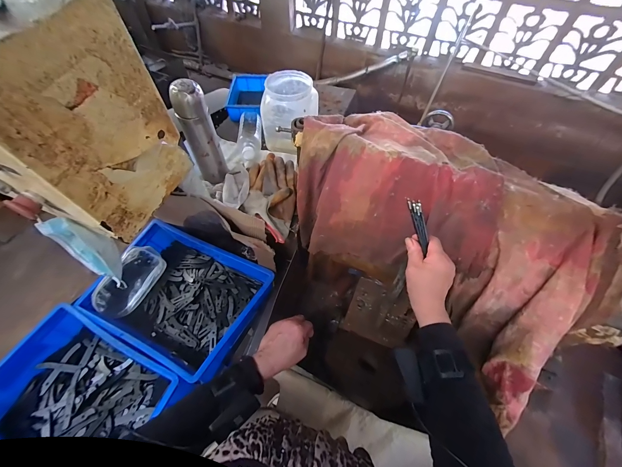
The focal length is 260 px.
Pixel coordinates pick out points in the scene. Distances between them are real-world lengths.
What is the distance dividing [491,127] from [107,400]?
269.6cm

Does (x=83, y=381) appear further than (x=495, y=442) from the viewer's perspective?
Yes

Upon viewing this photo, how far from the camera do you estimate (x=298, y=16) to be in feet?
6.91

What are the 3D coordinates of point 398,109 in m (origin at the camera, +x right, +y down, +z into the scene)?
(0.714, -1.003, 2.128)

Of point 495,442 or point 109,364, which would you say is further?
point 109,364

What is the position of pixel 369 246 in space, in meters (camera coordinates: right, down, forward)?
(0.116, 0.024, 0.515)

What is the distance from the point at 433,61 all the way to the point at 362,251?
2075 millimetres

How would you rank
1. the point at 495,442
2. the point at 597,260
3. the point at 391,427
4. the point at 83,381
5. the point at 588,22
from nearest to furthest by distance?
the point at 495,442
the point at 597,260
the point at 391,427
the point at 83,381
the point at 588,22

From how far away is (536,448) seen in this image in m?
1.17

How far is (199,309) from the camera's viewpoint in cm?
73.5

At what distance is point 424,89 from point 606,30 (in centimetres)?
97.3

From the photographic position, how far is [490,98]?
194.8 centimetres

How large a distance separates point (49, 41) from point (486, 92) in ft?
7.99

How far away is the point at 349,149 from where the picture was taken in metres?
0.48

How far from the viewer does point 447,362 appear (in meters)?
0.35

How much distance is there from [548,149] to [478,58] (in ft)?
2.74

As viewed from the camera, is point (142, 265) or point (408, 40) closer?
point (142, 265)

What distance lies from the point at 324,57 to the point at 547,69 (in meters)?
1.55

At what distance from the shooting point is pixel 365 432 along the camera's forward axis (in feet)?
1.82

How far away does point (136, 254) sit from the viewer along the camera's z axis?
0.72 meters

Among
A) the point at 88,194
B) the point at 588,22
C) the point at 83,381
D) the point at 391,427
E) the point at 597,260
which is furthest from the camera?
the point at 588,22

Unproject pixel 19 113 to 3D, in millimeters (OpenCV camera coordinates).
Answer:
(-295, -121, 266)

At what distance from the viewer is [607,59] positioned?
156.2 cm
